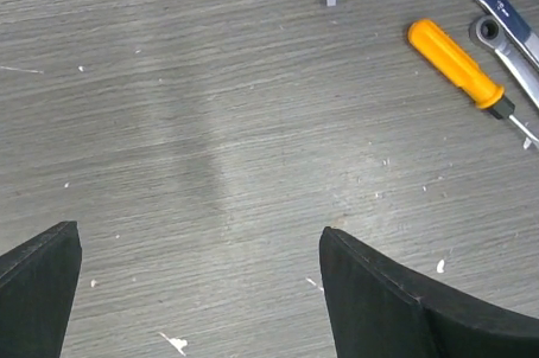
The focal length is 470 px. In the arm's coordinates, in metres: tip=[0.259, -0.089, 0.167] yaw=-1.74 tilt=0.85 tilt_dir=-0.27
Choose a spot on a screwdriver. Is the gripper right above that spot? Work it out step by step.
Screwdriver: pixel (427, 37)
Going straight down, the gripper lands at: (173, 199)
Offset right in the picture ≈ 0.160 m
Offset up in the picture ≈ 0.105 m
Picture right, in the arm's axes = (cos(yaw), sin(yaw)) = (cos(-1.74), sin(-1.74)) = (-0.168, -0.986)
Picture up, in the arm's axes = (-sin(yaw), cos(yaw)) = (0.986, -0.168)
Move = offset right * picture right + offset up * picture up = 0.160 * (-0.168, -0.986) + 0.105 * (0.986, -0.168) = (0.077, -0.175) m
Goal = tip + move = (0.259, -0.089) + (0.077, -0.175) = (0.336, -0.264) m
Length of the move = sqrt(0.077^2 + (-0.175)^2) = 0.191 m
Lined up (within 0.02 m)? 0.191 >= 0.02, so no
